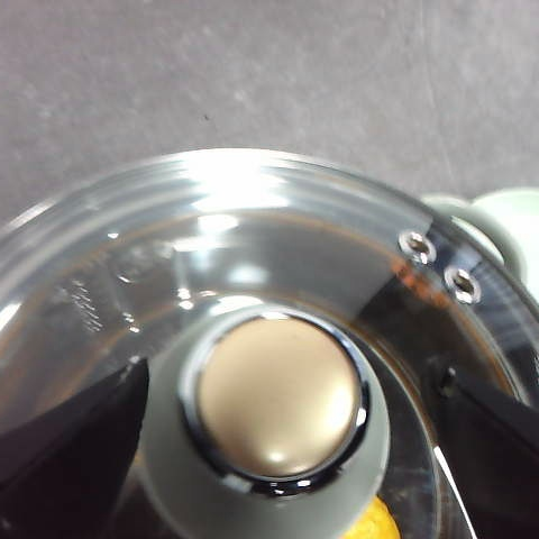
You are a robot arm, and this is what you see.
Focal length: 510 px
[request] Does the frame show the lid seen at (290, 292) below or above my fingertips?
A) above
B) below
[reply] A)
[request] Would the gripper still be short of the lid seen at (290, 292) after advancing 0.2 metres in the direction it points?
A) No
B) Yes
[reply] A)
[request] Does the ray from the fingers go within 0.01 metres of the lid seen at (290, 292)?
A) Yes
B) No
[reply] B)
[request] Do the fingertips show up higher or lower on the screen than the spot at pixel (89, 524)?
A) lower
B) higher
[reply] B)
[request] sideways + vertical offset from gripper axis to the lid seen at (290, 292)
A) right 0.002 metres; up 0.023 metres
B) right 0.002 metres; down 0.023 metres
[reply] B)
